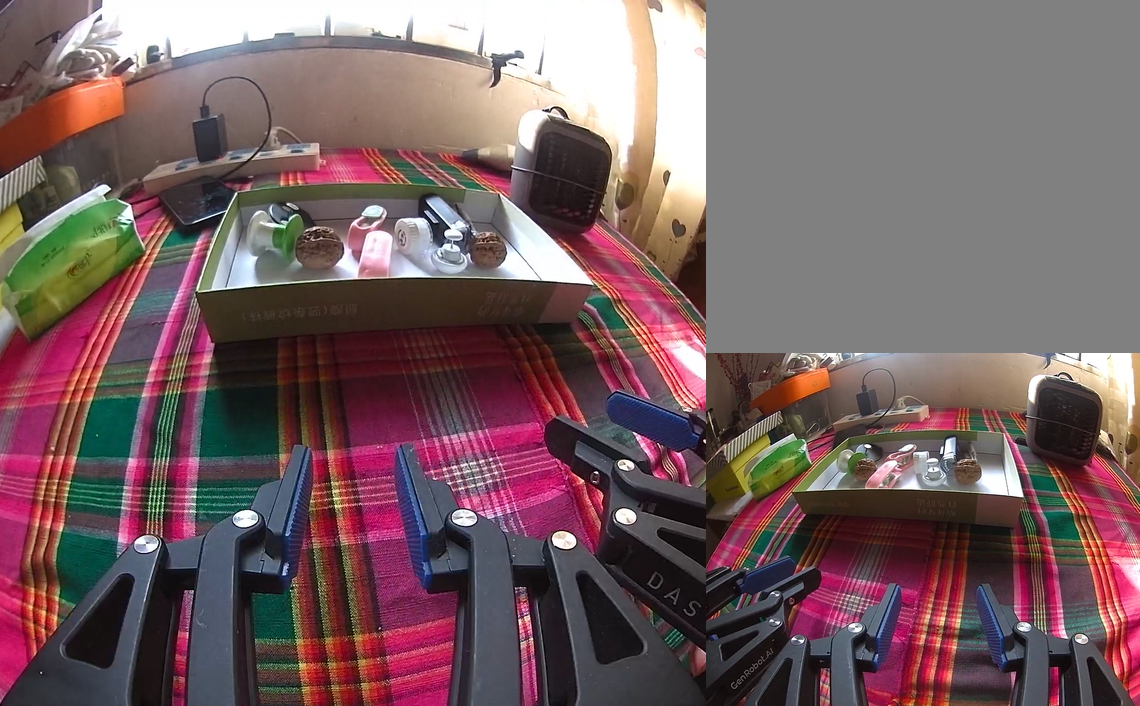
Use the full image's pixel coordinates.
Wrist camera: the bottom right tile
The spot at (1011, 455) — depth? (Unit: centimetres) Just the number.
19.0

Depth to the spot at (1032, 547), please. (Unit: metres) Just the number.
0.150

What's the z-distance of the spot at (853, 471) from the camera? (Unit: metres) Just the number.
0.238

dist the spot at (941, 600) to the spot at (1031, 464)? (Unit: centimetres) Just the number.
22.9

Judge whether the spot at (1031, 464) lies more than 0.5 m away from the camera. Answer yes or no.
No

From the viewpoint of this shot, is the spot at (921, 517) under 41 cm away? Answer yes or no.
Yes

